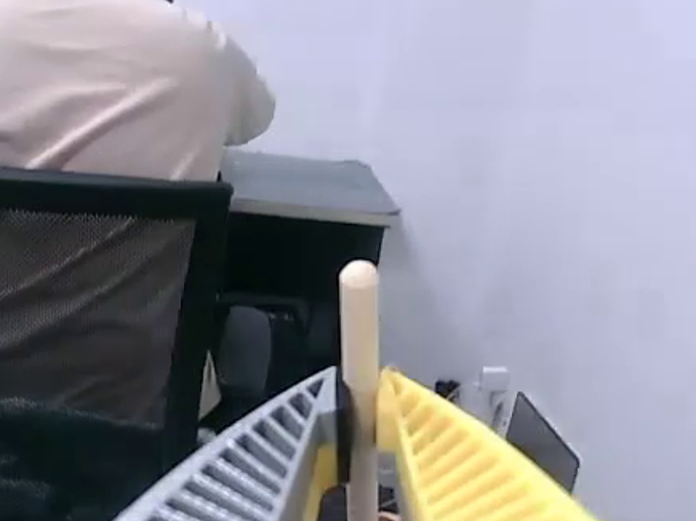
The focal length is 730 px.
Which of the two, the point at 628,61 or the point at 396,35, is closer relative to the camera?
the point at 628,61

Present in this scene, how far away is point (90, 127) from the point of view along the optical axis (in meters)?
0.652

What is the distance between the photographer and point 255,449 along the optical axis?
10.6 cm

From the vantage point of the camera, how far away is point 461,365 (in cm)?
177.0

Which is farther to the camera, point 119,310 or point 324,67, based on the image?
point 324,67

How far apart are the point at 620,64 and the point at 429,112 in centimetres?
51.1

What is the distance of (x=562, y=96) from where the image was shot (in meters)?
1.318

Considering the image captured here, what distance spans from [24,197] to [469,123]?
1.125 meters

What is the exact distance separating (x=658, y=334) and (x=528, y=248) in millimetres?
434

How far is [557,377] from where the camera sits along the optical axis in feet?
4.332

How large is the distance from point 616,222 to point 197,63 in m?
0.738

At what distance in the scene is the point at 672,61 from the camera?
1016 mm

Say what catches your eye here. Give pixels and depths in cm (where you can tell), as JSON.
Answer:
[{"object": "single chopstick", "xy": [360, 326]}, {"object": "pale wall", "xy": [666, 167], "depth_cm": 102.7}, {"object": "dark desk", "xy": [304, 182], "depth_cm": 141.7}]

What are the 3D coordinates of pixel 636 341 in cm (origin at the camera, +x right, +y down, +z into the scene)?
(44.0, 12.4, 109.1)

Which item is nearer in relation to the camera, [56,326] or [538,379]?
[56,326]

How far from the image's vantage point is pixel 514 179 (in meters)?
1.510

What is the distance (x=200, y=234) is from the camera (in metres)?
0.701

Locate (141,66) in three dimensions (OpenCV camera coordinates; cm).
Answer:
(-18.7, -17.7, 67.4)
